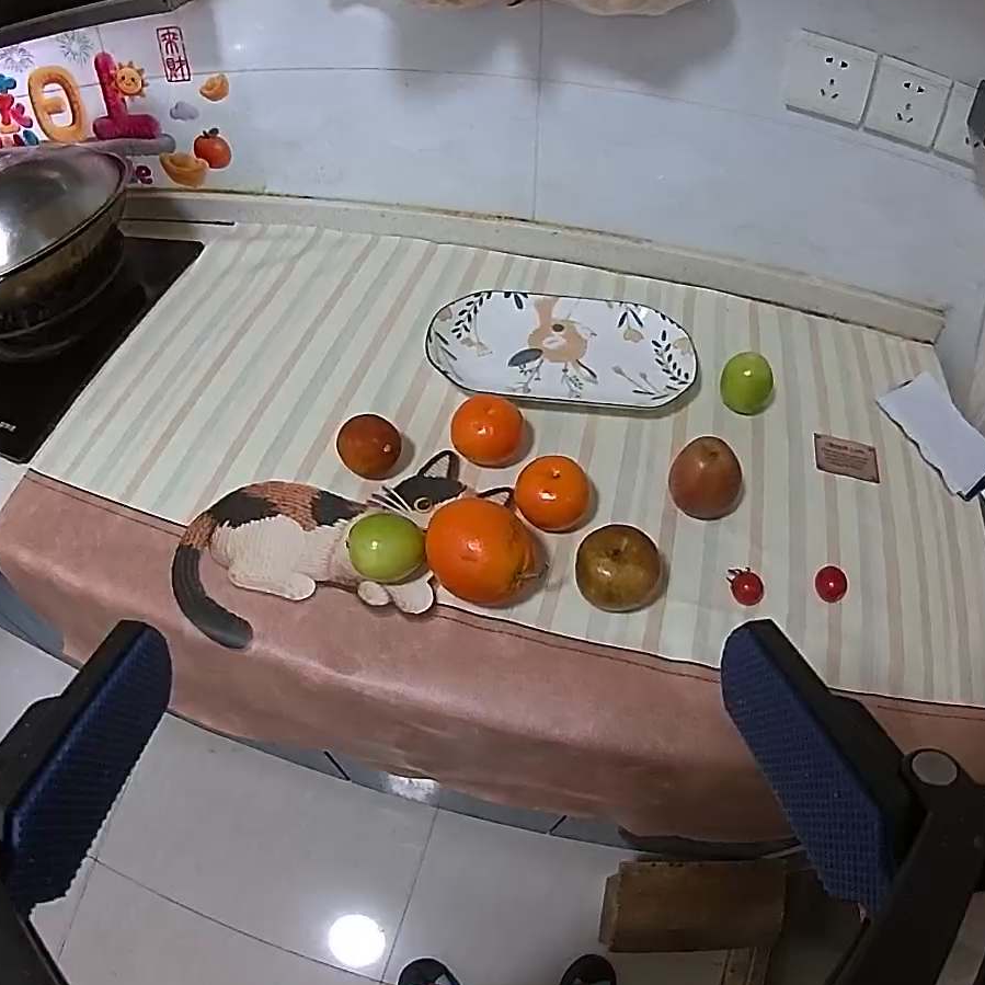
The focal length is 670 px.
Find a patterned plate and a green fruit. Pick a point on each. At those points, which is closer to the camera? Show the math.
Patterned plate: pixel (508, 344), depth ≈ 70.0 cm
Green fruit: pixel (387, 547), depth ≈ 50.5 cm
Comparison: 50.5 < 70.0
Closer: green fruit
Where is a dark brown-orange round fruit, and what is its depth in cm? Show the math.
Pixel: (369, 443)
Edges: (338, 430), (398, 460)
Span in pixels = √((398 − 338)² + (460 − 430)²) = 67 px
Real span ≈ 5.8 cm
Distance = focal length × real span / span in pixels = 670 × 5.8 / 67 = 58.0 cm
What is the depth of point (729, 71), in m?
0.57
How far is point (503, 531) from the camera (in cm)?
48.1
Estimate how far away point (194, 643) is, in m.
0.51
